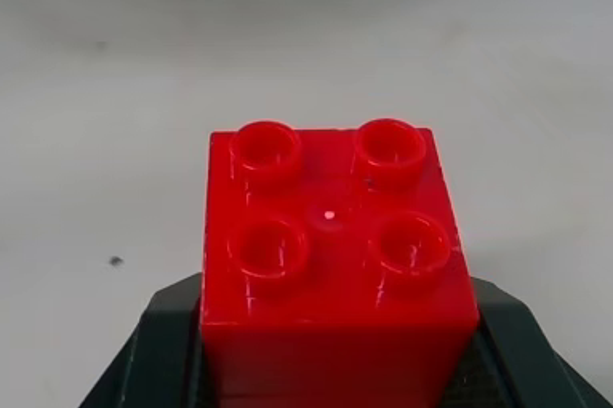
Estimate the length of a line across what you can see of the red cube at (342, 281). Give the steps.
Real size ~ 3.1 cm
Edges: (203, 284), (469, 280)
Apparent size = sqrt((469 - 203)**2 + (284 - 280)**2) = 266 px
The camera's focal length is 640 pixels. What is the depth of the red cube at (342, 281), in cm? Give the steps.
Distance = focal length * real size / apparent size = 640 * 3.1 / 266 = 7.5 cm
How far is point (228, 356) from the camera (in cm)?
7.4
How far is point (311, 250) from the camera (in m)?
0.07
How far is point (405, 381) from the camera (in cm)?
7.9
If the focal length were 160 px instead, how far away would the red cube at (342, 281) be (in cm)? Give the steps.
Distance = focal length * real size / apparent size = 160 * 3.1 / 266 = 1.9 cm
